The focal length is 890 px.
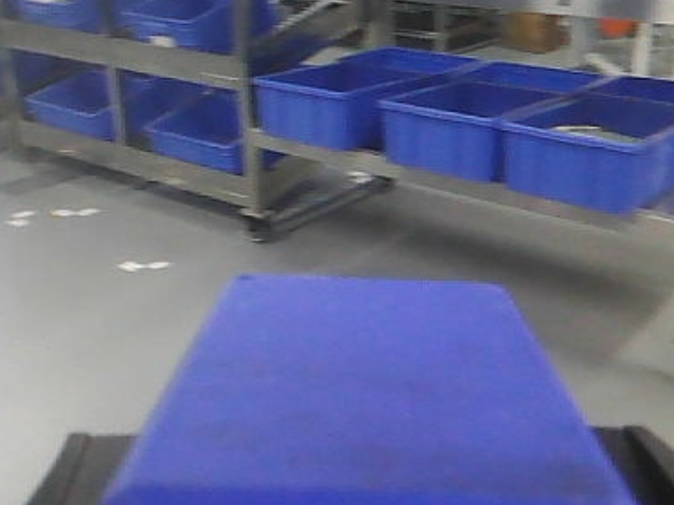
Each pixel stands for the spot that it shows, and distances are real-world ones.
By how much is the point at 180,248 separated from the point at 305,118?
0.62 metres

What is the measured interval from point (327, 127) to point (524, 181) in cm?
61.7

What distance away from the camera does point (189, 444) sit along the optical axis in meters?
0.08

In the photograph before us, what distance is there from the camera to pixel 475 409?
0.292ft

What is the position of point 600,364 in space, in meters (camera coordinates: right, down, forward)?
(0.618, 0.263, 2.091)

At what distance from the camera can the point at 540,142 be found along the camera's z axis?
1.94 m

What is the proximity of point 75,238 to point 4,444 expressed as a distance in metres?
1.10

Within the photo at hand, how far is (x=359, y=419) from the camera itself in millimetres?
87

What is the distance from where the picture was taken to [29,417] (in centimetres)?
197.2

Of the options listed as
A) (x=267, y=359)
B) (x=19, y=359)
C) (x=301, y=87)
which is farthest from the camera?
(x=301, y=87)

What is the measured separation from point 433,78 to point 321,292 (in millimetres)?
2434

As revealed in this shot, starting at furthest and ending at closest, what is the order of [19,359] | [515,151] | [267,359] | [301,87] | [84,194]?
[84,194] > [301,87] > [19,359] > [515,151] > [267,359]

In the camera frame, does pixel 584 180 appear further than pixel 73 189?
No

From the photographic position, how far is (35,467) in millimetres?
1813

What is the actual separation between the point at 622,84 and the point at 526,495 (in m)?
2.33

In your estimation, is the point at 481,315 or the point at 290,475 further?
the point at 481,315

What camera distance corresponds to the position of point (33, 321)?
2384 mm

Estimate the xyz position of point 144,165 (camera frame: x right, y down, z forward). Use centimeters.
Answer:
(-64.6, -29.3, 302.2)

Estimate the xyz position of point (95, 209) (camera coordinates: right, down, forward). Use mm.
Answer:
(-822, -149, 3073)

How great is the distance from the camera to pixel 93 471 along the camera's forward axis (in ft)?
0.34

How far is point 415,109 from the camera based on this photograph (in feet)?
7.23

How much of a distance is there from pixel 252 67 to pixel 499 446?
2.55 m

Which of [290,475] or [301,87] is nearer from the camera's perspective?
[290,475]
